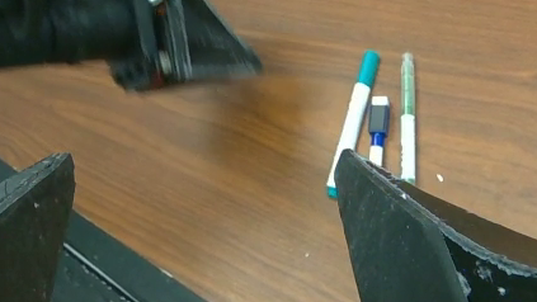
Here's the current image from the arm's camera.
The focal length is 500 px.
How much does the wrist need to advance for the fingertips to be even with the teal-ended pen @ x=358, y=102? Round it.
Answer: 0.17 meters in the pointing direction.
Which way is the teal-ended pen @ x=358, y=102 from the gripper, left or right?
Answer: I'm going with right.
